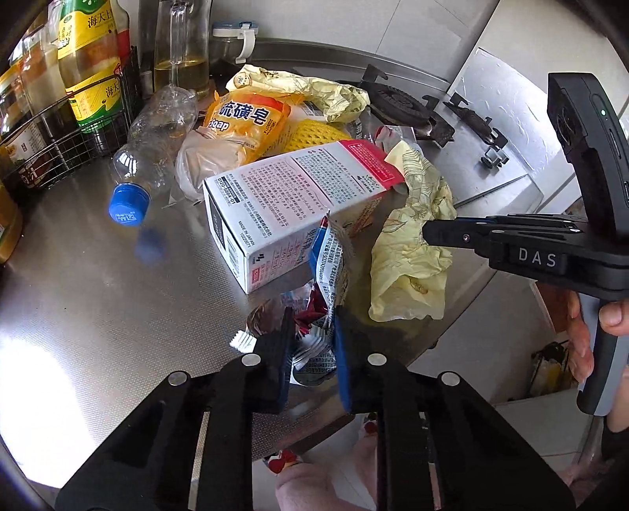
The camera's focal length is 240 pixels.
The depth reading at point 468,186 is 31.2 cm.
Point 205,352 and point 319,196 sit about 12.2 cm from each other.
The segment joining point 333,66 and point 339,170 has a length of 52.1 cm.
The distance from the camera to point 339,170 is 15.7 cm.
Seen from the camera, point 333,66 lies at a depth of 47.3 cm.
